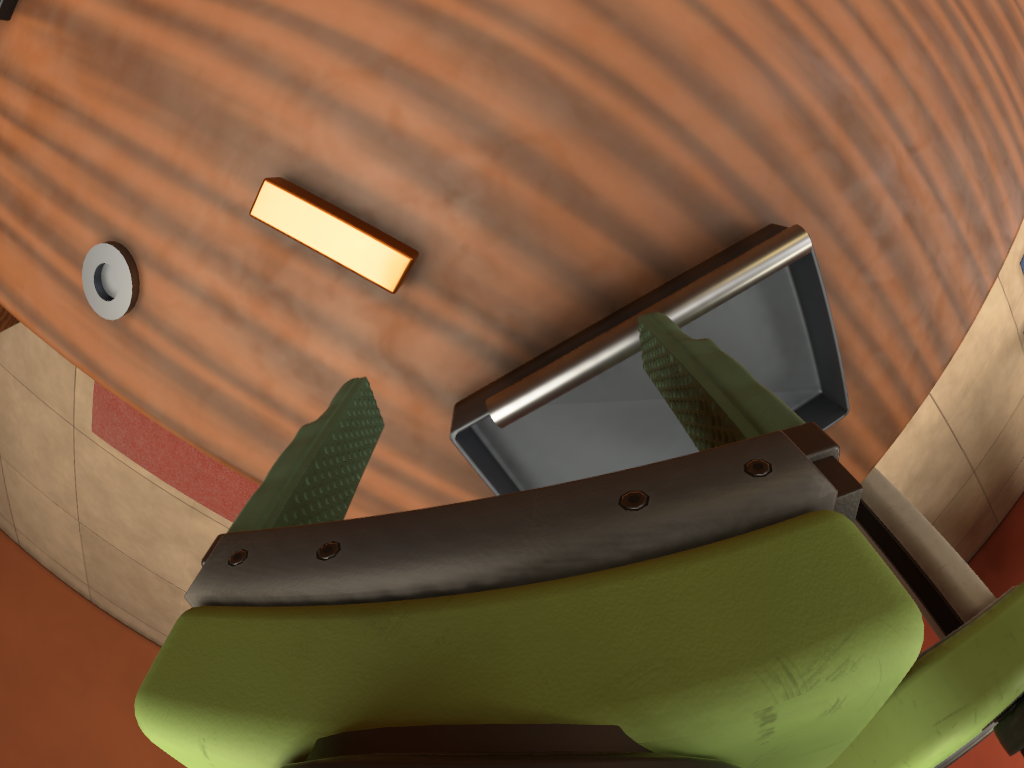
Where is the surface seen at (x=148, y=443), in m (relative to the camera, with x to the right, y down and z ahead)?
(-1.122, 0.184, 1.131)

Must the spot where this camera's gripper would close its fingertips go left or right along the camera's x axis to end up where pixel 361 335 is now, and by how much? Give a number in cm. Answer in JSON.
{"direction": "left", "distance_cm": 8.2}

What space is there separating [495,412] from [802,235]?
0.174 meters

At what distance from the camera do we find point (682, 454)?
0.952 ft

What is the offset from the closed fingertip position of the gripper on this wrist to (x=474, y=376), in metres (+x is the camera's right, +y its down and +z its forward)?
(-0.019, 0.000, 0.080)

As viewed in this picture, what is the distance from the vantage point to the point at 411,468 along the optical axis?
29.0cm

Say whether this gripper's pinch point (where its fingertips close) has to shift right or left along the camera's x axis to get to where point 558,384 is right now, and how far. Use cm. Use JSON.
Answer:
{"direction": "right", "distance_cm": 2.4}

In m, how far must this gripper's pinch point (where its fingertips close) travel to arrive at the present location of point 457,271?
0.081

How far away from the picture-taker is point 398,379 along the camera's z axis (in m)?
0.264

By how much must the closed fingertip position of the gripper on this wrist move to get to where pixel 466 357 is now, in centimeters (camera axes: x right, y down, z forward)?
(-2.3, -1.0, 7.4)

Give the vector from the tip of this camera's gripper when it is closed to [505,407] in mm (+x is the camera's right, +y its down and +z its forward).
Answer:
(0, 16, 34)

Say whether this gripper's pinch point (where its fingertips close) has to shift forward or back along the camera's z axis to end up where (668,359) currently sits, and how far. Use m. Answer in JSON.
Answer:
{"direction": "back", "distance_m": 0.044}

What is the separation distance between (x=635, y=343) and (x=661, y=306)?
0.021m

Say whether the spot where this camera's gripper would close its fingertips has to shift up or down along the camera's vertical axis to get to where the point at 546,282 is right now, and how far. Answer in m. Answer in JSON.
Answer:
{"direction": "up", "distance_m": 0.049}

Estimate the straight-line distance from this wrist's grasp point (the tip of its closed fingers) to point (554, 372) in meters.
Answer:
0.037

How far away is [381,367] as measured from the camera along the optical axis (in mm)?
260

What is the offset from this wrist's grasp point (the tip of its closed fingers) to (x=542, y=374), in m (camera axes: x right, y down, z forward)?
(0.017, 0.000, 0.032)

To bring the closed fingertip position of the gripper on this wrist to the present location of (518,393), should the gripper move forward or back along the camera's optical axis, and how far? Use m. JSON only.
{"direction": "forward", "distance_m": 0.033}

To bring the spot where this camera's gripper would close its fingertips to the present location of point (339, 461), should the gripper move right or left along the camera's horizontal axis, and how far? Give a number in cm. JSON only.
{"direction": "left", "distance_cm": 5.3}
